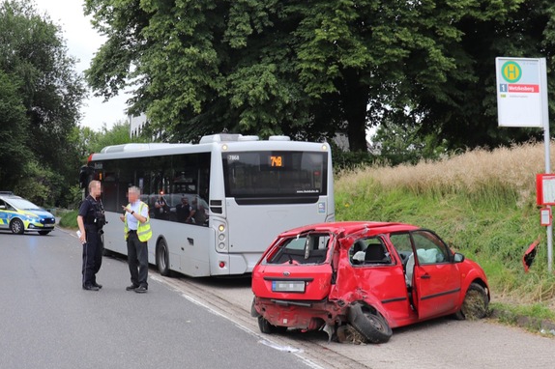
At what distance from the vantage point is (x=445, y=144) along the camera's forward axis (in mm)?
31816

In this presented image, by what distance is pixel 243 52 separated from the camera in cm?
2537

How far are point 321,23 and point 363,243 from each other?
14374 mm

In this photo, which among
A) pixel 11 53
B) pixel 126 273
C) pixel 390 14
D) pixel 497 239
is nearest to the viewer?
pixel 497 239

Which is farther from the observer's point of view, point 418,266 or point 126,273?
point 126,273

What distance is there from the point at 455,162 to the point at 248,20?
872cm

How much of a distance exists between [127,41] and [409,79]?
9979mm

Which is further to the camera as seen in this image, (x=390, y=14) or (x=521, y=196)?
(x=390, y=14)

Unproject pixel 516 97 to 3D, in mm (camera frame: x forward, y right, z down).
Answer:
(13322, 3627, -1354)

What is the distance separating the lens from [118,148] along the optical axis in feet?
70.9

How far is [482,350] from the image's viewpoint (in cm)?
967

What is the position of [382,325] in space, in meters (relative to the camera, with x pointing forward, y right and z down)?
(10.00, 1.18, 1.61)

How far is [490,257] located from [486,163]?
118 inches

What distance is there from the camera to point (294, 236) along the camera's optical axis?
35.5 ft

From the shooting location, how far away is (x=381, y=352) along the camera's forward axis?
31.3ft

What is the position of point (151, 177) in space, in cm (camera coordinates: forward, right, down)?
(1907, -289, -16)

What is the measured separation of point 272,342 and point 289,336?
58cm

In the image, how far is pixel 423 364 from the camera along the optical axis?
8.85 meters

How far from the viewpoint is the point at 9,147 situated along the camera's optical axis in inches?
2000

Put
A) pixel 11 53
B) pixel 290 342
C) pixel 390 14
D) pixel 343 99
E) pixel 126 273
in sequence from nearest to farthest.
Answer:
pixel 290 342, pixel 126 273, pixel 390 14, pixel 343 99, pixel 11 53

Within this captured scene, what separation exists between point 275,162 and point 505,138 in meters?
13.6

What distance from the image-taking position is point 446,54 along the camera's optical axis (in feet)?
88.4

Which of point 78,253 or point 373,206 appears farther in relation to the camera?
point 78,253
